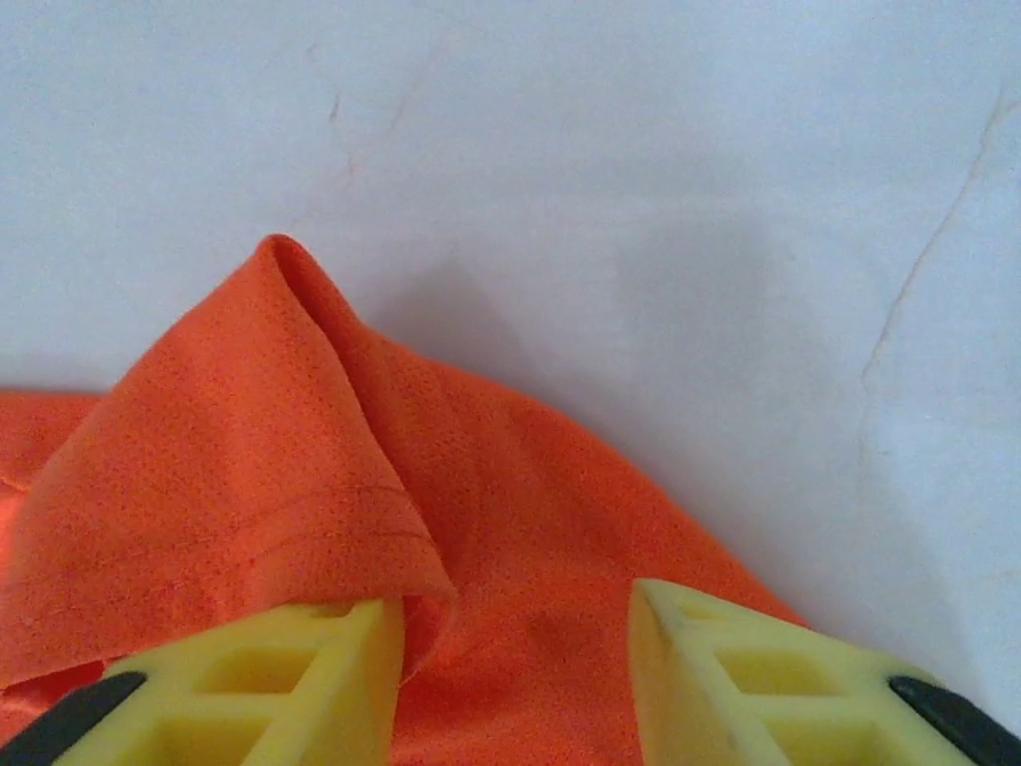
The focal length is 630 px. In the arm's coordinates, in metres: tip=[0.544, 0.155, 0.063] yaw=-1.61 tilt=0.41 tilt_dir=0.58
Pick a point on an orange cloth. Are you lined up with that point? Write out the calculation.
Orange cloth: pixel (278, 458)
Where the gripper would land: (553, 535)
Error right in the image ~ -0.031 m
Error up in the image ~ 0.025 m
Image right, in the arm's axes = (cos(yaw), sin(yaw)) = (cos(-1.61), sin(-1.61)) = (-0.039, -0.999)
Image up, in the arm's axes = (-sin(yaw), cos(yaw)) = (0.999, -0.039)
Move = error right * image right + error up * image up = -0.031 * (-0.039, -0.999) + 0.025 * (0.999, -0.039) = (0.026, 0.030) m
Goal = tip + move = (0.544, 0.155) + (0.026, 0.030) = (0.570, 0.185) m
Distance to move = sqrt(0.026**2 + 0.030**2) = 0.040 m
Lined up (within 0.02 m)? 0.040 >= 0.02, so no
